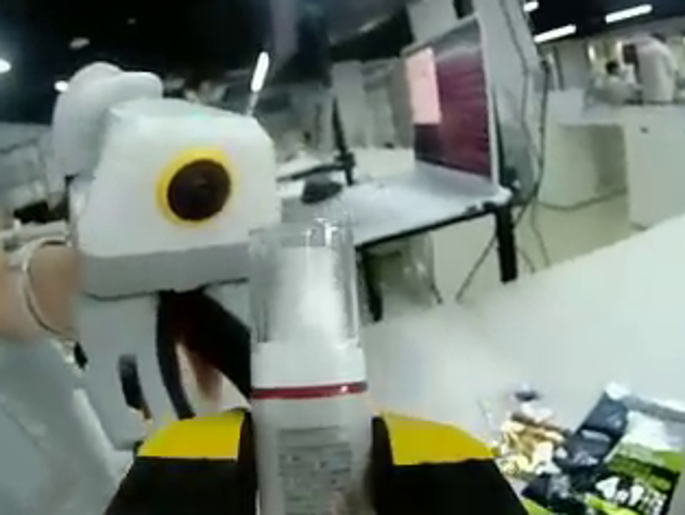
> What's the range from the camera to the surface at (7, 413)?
Estimated at 21.9 centimetres.
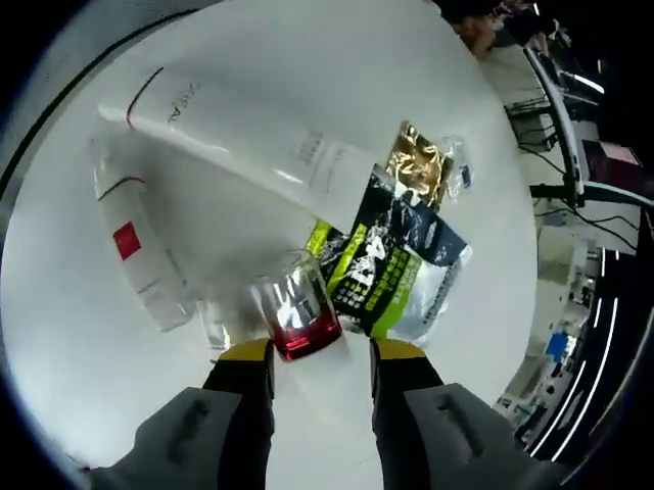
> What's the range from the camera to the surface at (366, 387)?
Estimated at 17.3 centimetres.
